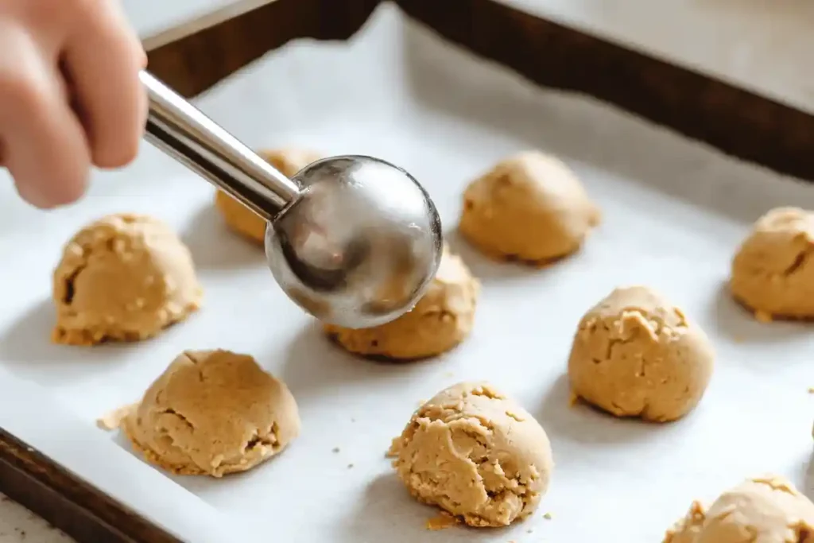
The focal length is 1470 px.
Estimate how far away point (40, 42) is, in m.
0.326
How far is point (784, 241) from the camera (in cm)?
54.5
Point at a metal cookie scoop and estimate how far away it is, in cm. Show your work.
Position in the image: (316, 218)
Edge pixels: (141, 76), (427, 286)
Span in the image = √((427 - 141)² + (286 - 76)²) = 355 px
Actual span ≈ 9.9 cm
Distance = focal length × actual span / span in the image = 1470 × 9.9 / 355 = 41.0 cm
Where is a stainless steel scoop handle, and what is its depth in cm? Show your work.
Position in the image: (214, 152)
Edge pixels: (139, 74), (284, 206)
Span in the image = √((284 - 139)² + (206 - 74)²) = 196 px
Actual span ≈ 5.0 cm
Distance = focal length × actual span / span in the image = 1470 × 5.0 / 196 = 37.5 cm
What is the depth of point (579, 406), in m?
0.516
